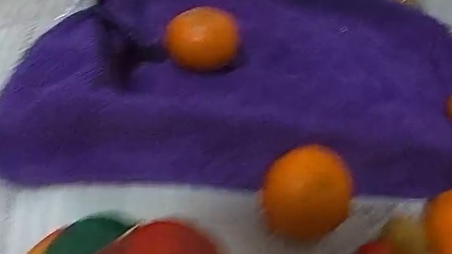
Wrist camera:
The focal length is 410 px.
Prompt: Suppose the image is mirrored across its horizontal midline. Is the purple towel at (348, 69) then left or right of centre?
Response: Right.

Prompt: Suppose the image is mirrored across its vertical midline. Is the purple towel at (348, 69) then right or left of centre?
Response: Left.

